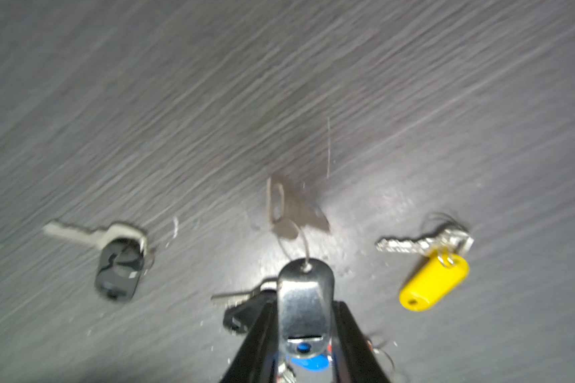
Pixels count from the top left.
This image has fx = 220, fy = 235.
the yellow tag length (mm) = 47
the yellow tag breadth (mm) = 23
